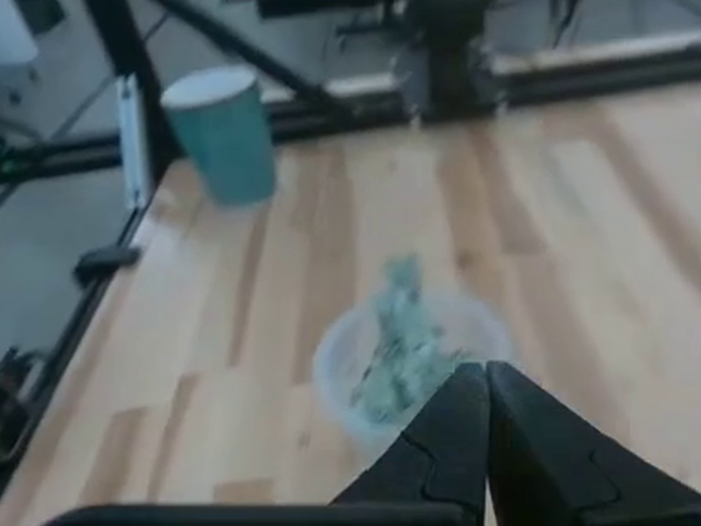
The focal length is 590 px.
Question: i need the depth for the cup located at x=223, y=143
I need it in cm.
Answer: Estimated at 61.2 centimeters.

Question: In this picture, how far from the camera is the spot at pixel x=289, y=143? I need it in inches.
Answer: Somewhere near 29.5 inches.

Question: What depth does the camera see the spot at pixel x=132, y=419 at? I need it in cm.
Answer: Roughly 44.0 centimeters from the viewpoint.

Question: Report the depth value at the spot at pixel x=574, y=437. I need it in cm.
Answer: About 7.1 centimeters from the camera.

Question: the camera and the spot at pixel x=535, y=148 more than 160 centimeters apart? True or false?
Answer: False

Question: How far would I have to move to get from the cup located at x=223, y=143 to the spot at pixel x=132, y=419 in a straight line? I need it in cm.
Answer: Around 28.8 centimeters, point to point.

